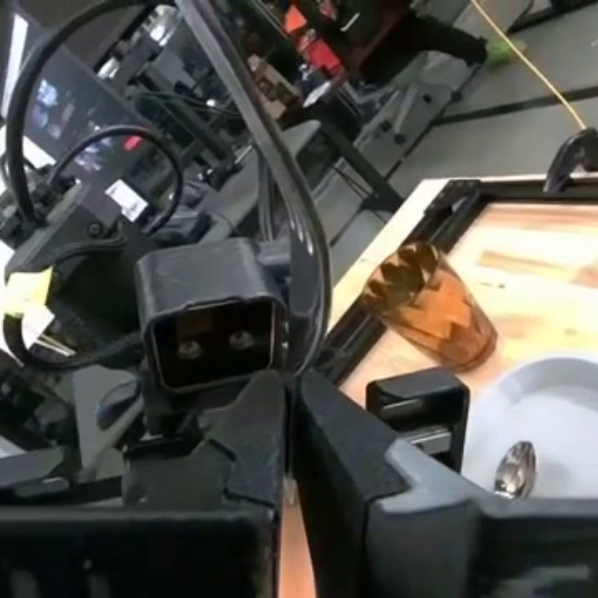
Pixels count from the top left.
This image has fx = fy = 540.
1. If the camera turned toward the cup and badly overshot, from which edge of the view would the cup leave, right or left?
left
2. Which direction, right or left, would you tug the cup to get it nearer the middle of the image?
left
